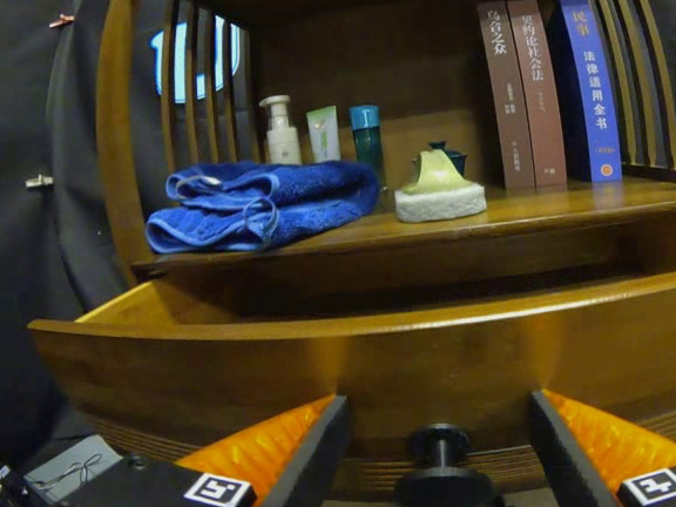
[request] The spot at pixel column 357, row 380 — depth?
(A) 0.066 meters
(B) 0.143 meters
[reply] (B) 0.143 meters
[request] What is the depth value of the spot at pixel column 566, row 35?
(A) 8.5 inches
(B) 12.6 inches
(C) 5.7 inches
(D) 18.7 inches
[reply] (B) 12.6 inches
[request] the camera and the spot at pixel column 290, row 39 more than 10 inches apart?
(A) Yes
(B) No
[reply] (A) Yes
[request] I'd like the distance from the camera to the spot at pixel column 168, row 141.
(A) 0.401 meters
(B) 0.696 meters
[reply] (A) 0.401 meters
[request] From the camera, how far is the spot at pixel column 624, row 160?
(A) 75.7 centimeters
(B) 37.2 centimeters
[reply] (B) 37.2 centimeters
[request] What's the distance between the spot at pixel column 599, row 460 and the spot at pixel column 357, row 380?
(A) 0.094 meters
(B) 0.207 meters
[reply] (A) 0.094 meters
